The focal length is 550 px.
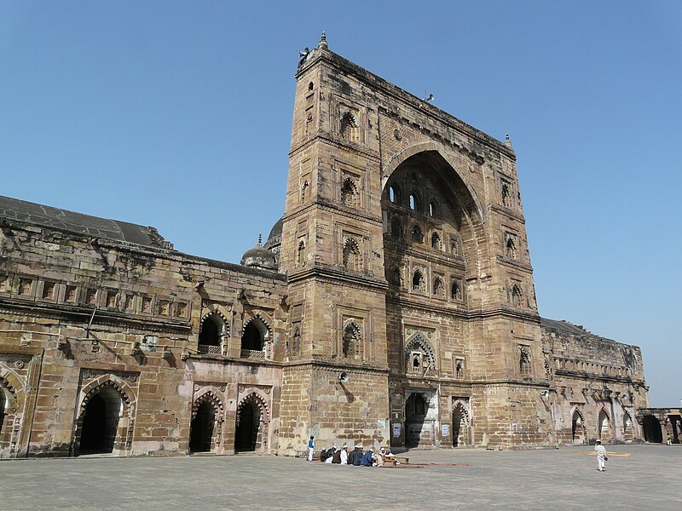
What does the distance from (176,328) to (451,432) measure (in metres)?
13.8

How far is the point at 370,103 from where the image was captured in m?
24.3

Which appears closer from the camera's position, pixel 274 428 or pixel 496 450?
pixel 274 428

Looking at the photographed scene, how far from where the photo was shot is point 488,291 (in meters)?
27.7

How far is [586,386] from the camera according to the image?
36281mm

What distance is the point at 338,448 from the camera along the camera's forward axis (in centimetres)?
1872

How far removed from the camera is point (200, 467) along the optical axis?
14055mm

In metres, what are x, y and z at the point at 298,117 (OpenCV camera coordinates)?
(-1.78, -5.84, 23.28)

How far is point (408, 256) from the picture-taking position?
85.0ft

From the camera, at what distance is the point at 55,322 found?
16.3m

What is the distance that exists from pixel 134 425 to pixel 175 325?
333 centimetres

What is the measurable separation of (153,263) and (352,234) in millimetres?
7537

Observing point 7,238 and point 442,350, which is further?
point 442,350

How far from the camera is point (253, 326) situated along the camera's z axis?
2152 centimetres

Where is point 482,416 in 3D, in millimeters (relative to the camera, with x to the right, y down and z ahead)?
(6669, 7596, 26094)

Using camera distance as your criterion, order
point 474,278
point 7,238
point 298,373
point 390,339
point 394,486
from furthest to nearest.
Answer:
point 474,278, point 390,339, point 298,373, point 7,238, point 394,486

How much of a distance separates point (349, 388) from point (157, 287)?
751cm

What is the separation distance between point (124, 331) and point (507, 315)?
17.7 metres

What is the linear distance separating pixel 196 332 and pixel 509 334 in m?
15.3

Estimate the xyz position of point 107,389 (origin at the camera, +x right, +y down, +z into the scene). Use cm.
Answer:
(-723, 416, 1711)

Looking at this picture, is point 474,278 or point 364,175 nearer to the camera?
point 364,175

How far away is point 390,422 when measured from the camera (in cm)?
2288

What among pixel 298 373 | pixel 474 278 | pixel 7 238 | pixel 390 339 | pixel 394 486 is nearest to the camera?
pixel 394 486
